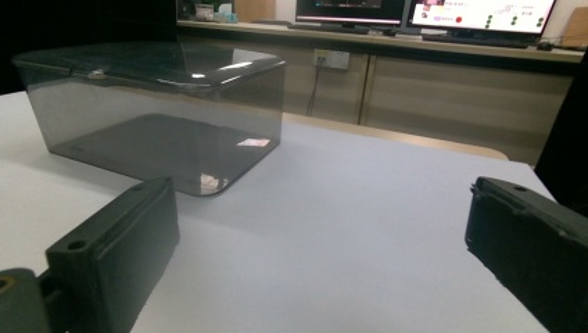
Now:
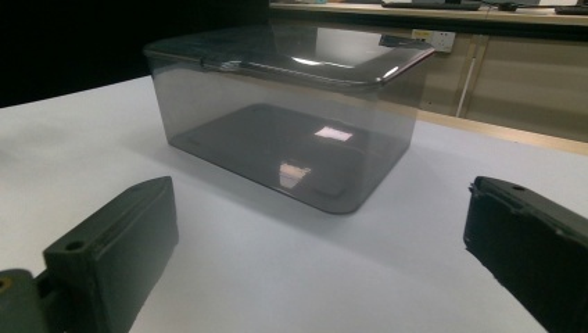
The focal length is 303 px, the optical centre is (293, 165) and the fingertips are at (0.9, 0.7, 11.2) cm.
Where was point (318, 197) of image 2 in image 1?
[188, 185]
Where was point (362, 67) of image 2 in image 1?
[211, 73]
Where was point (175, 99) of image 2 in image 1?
[53, 109]
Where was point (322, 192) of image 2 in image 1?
[190, 180]
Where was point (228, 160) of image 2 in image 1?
[109, 161]
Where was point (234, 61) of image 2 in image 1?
[100, 69]
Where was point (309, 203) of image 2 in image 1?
[180, 190]
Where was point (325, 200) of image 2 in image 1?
[193, 186]
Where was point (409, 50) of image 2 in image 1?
[261, 62]
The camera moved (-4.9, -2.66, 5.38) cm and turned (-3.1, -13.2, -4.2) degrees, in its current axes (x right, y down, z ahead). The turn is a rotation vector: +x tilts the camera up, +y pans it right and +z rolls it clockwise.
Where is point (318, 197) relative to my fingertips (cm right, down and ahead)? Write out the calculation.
Match in image 1: (188, 185)
Lens distortion: small
With the camera's turn undone = (188, 185) rotated by (3.1, 13.2, 4.2) degrees = (261, 163)
Shift in x = 261 - 318 = -57 px
Pixels from centre = 261 - 293 = -32 px
Depth = (focal length * move right - pixels from centre * move ahead) / shift = (303 * (-4.9) - (-32) * 5.38) / (-57) = (-1484.7 - (-172.16)) / (-57) = -1312.54 / (-57) = 23.0 cm
Right of the camera = (x - centre x) * depth / focal length = (318 - 293) * 23.0 / 303 = 1.9 cm
Down from the camera = (y - centre y) * depth / focal length = (197 - 165) * 23.0 / 303 = 2.4 cm
Offset = (right, down, depth) - fingertips = (1.9, 2.4, 23.0) - (0.9, 0.7, 11.2) = (1.0, 1.7, 11.8) cm
Between the fingers? no
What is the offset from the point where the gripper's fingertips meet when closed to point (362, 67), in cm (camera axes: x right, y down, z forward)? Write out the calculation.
Match in image 1: (211, 73)
Lens distortion: small
With the camera's turn undone = (211, 73) rotated by (3.1, 13.2, 4.2) degrees = (289, 55)
Shift in x = 289 - 362 = -73 px
Pixels from centre = 289 - 293 = -4 px
Depth = (focal length * move right - pixels from centre * move ahead) / shift = (303 * (-4.9) - (-4) * 5.38) / (-73) = (-1484.7 - (-21.52)) / (-73) = -1463.18 / (-73) = 20.0 cm
Right of the camera = (x - centre x) * depth / focal length = (362 - 293) * 20.0 / 303 = 4.6 cm
Down from the camera = (y - centre y) * depth / focal length = (67 - 165) * 20.0 / 303 = -6.5 cm
Offset = (right, down, depth) - fingertips = (4.6, -6.5, 20.0) - (0.9, 0.7, 11.2) = (3.7, -7.2, 8.8) cm
Between the fingers? no
